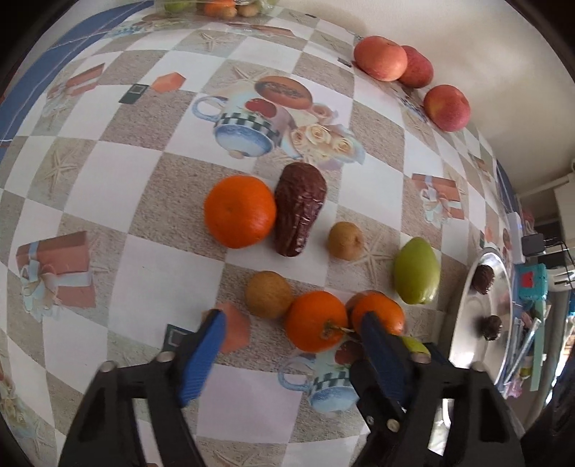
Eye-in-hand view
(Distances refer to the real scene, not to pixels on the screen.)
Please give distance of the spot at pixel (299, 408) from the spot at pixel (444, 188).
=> The spot at pixel (444, 188) lies at a distance from the spot at pixel (299, 408) of about 0.270 metres.
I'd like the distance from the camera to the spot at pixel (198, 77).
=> The camera's distance to the spot at pixel (198, 77) comes out to 0.136 metres.
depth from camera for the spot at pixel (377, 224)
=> The spot at pixel (377, 224) appears at a camera distance of 0.170 metres.
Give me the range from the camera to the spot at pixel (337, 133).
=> The spot at pixel (337, 133) is at a depth of 0.170 metres.
